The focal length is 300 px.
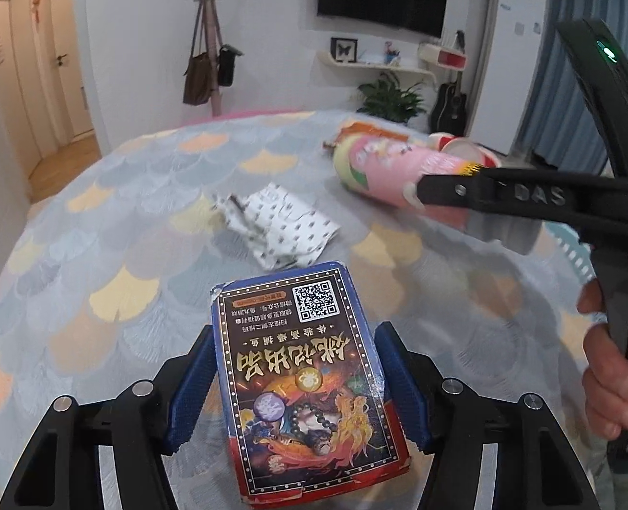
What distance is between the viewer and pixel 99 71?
3.341ft

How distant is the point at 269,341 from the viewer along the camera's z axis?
0.338ft

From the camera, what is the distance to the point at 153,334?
0.154 meters

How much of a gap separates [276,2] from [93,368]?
183.1 centimetres

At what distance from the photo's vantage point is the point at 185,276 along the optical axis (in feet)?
0.609

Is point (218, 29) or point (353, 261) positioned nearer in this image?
point (353, 261)

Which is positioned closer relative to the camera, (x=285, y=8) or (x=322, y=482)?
(x=322, y=482)

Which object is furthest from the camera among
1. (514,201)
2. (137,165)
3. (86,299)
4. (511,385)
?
(137,165)

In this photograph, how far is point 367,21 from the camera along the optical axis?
56.08 inches

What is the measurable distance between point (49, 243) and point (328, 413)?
0.282 meters

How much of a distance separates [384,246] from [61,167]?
9.050 feet

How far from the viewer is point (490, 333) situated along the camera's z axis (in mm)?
169

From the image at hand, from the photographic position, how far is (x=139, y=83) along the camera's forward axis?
1183mm

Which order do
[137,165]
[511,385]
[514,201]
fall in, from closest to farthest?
[514,201], [511,385], [137,165]

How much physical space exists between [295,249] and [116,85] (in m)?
1.659

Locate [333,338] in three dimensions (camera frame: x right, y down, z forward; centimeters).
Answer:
(0.7, 3.0, 10.4)

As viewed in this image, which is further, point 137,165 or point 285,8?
point 285,8

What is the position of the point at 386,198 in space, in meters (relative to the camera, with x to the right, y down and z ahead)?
(0.052, -0.041, 0.204)

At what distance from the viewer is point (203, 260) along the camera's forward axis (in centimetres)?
19.6

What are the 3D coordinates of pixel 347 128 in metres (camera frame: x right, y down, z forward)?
(0.042, -0.154, 0.335)

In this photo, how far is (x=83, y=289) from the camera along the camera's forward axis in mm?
168

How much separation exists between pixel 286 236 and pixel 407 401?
0.506 ft

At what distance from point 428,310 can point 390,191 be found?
0.084m
